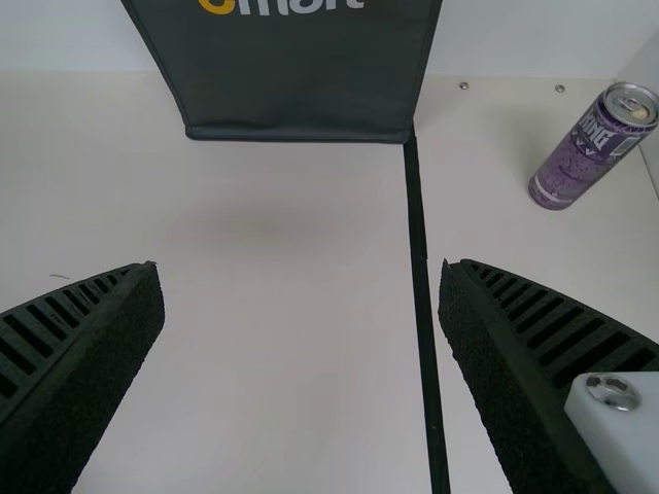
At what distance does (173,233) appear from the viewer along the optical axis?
1.583ft

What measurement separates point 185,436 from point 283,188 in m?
0.296

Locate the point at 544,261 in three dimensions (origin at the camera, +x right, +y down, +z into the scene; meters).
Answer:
(0.251, 0.018, 0.471)

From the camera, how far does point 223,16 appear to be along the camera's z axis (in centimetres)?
38.7

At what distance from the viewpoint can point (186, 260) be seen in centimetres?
46.7

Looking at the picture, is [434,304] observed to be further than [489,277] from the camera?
Yes

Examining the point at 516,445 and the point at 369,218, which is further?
the point at 369,218

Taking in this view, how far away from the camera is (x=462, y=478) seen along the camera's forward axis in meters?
0.377

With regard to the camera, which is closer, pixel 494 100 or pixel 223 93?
pixel 223 93

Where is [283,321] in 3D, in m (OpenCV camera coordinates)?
(-0.051, 0.081, 0.439)

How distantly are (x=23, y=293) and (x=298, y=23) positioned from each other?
419 millimetres

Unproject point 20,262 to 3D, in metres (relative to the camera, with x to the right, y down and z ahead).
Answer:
(-0.361, 0.019, 0.465)

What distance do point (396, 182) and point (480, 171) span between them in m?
0.112

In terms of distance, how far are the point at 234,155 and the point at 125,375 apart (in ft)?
1.541

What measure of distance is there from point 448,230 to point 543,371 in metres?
0.431

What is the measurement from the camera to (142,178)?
514mm

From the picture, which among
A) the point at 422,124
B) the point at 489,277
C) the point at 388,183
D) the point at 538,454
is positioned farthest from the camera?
the point at 422,124

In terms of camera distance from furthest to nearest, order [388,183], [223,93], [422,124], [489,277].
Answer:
[422,124]
[388,183]
[223,93]
[489,277]

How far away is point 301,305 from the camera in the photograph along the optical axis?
1.466ft

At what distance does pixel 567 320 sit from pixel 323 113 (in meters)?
0.462

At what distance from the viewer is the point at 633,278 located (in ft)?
1.524

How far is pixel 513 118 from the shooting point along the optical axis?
1.843 feet

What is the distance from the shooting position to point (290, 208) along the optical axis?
0.498m
